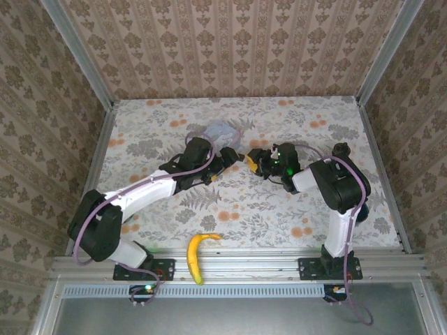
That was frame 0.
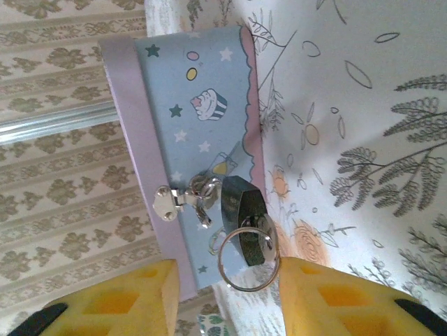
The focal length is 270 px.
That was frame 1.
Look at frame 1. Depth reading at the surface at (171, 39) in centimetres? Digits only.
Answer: 13
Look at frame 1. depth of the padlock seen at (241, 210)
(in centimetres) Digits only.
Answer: 12
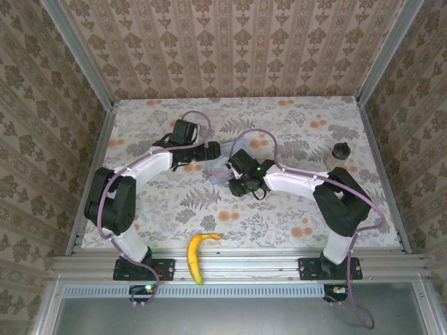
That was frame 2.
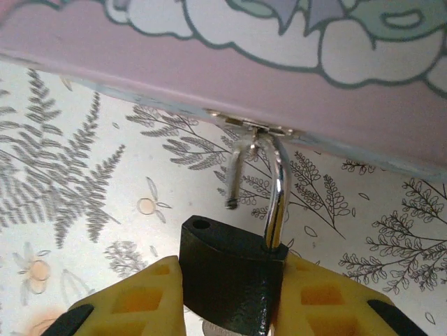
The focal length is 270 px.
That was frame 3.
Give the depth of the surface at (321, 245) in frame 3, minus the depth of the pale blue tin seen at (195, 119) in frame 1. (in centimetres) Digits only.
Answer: -2
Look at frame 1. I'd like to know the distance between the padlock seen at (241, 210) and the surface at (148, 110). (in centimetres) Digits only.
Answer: 6
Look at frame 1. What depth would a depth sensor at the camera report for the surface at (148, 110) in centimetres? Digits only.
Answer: 13
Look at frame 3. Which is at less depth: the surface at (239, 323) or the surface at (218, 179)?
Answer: surface at (239, 323)
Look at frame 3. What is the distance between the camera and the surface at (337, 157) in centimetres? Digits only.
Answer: 12
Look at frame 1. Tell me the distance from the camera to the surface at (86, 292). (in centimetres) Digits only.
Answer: 7
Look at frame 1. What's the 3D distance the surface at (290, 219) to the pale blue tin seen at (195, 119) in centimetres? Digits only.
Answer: 8
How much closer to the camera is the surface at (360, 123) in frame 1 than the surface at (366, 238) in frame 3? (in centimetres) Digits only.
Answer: 3
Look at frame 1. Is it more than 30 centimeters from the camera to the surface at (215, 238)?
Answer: No.
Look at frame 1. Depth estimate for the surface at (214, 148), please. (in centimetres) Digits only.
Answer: 15
